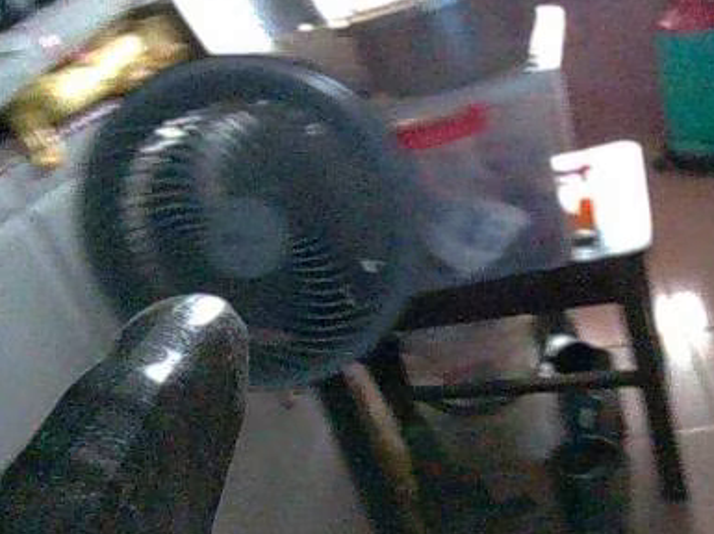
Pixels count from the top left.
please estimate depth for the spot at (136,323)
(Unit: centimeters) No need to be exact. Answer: The spot at (136,323) sits about 9 cm away.
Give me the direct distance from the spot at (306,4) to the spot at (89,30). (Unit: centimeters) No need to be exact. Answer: My estimate is 51 cm.
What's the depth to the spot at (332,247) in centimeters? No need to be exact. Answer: I'd estimate 56 cm.
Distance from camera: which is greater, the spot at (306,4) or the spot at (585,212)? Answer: The spot at (306,4) lies farther out.
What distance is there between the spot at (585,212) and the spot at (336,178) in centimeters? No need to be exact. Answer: About 52 cm, straight-line.
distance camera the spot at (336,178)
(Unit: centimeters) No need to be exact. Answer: Depth: 55 cm.
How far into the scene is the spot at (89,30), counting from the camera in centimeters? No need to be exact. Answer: It's 80 cm away.
